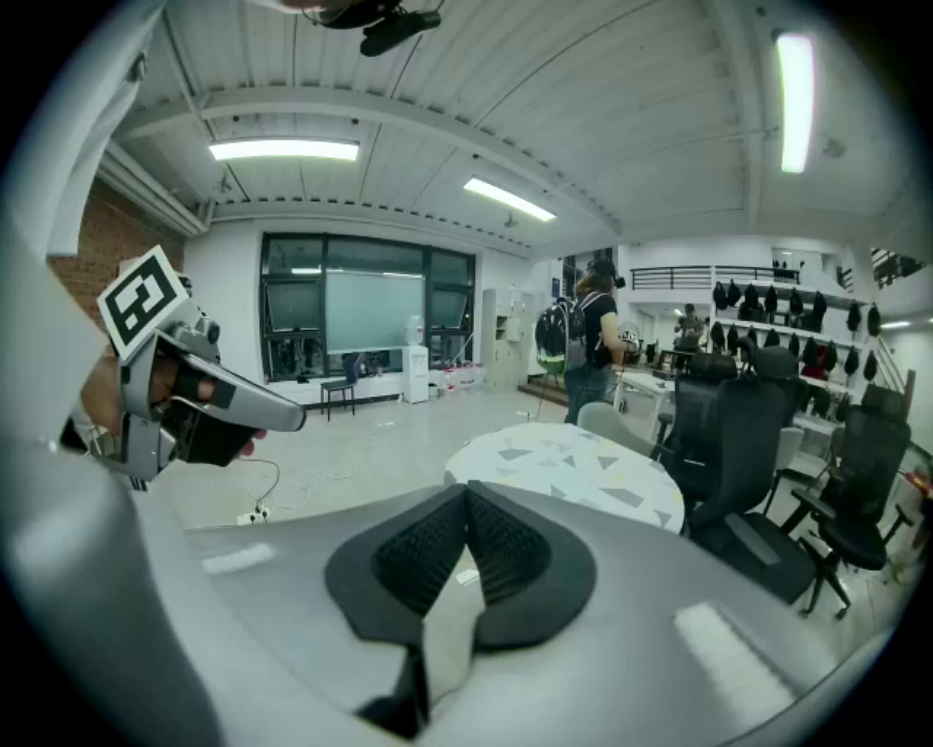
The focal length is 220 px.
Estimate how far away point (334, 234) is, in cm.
275.9
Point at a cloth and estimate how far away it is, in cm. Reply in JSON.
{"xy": [588, 385], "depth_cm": 121.1}
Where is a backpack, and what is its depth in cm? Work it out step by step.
Pixel: (561, 326)
Edges: (538, 323), (585, 335)
Apparent span = sqrt((585 - 538)^2 + (335 - 323)^2) = 49 px
Actual span: about 28.2 cm
Distance from the camera = focal length * actual span / apparent span = 220 * 28.2 / 49 = 126.6 cm
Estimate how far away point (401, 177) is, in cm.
196.7
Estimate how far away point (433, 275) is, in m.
3.692
